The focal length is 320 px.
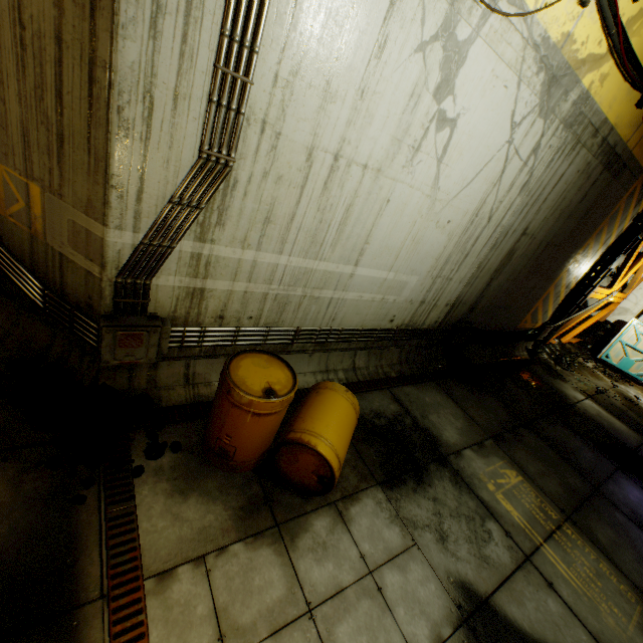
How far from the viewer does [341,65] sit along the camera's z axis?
300 cm

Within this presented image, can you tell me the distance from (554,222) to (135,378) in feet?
26.5

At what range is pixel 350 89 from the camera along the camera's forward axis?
317cm

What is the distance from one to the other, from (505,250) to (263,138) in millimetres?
5413

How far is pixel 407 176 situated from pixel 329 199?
1.16 meters

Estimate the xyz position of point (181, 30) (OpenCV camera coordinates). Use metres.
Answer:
(-1.03, -2.13, 2.35)

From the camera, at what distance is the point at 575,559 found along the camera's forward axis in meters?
4.41

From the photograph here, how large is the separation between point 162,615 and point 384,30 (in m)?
5.33

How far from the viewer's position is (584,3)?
3.73 metres

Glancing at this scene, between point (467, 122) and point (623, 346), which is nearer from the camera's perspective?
point (467, 122)

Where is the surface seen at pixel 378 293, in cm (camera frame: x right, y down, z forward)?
(94, -46, 530)

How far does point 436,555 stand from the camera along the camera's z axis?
3.72 m

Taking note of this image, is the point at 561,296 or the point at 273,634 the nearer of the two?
the point at 273,634

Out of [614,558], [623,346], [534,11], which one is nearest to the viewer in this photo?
[534,11]

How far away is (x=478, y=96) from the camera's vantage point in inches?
155

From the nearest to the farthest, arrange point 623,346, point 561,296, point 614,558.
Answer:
point 614,558, point 561,296, point 623,346

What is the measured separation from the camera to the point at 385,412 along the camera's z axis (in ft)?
18.0

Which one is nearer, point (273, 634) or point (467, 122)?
point (273, 634)

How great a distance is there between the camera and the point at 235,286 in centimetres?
390

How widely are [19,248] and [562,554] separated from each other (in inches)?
306

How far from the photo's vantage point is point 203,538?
3.01 metres

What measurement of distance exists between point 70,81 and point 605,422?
1209 centimetres

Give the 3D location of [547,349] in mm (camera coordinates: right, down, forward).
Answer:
(7964, 976, 11352)
